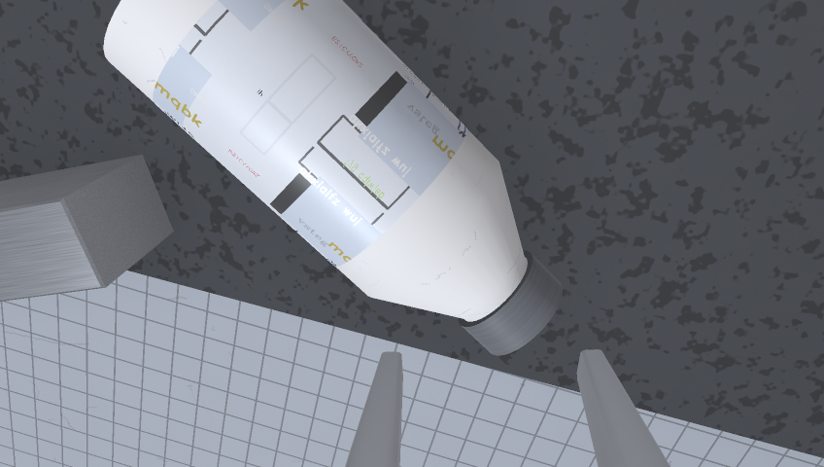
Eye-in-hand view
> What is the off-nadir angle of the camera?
26 deg
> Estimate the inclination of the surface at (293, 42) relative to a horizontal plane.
41 deg
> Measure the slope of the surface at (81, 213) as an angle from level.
90 deg
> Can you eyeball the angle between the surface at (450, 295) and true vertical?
61 deg
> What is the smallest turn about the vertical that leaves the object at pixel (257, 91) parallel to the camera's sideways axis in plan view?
44 deg
